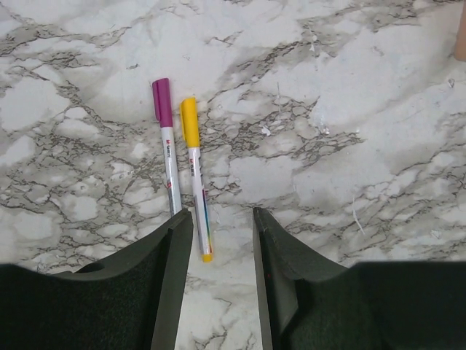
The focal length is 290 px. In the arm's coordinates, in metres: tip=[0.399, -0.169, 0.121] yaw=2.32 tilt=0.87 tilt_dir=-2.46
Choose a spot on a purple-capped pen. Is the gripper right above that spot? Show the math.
Purple-capped pen: at (166, 146)
Spot straight below the gripper: (217, 199)
Gap right in the image ≈ -0.042 m
Gap up in the image ≈ 0.044 m
Image right, in the arm's axes = (cos(yaw), sin(yaw)) = (cos(2.32), sin(2.32)) = (-0.681, 0.732)
Image up, in the arm's axes = (-sin(yaw), cos(yaw)) = (-0.732, -0.681)
Move = gap right · image right + gap up · image up = -0.042 · (-0.681, 0.732) + 0.044 · (-0.732, -0.681) = (-0.004, -0.061) m
Goal = tip + move = (0.399, -0.169) + (-0.004, -0.061) = (0.395, -0.230) m
Length of the move = √((-0.004)² + (-0.061)²) = 0.061 m
Lined up (within 0.02 m)? 0.061 ≥ 0.02, so no
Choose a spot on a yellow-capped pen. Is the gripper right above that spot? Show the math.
Yellow-capped pen: at (196, 175)
Spot straight below the gripper: (217, 199)
Gap right in the image ≈ -0.018 m
Gap up in the image ≈ 0.021 m
Image right, in the arm's axes = (cos(yaw), sin(yaw)) = (cos(2.32), sin(2.32)) = (-0.681, 0.732)
Image up, in the arm's axes = (-sin(yaw), cos(yaw)) = (-0.732, -0.681)
Move = gap right · image right + gap up · image up = -0.018 · (-0.681, 0.732) + 0.021 · (-0.732, -0.681) = (-0.003, -0.027) m
Goal = tip + move = (0.399, -0.169) + (-0.003, -0.027) = (0.396, -0.196) m
Length of the move = √((-0.003)² + (-0.027)²) = 0.027 m
Lined up (within 0.02 m)? 0.027 ≥ 0.02, so no
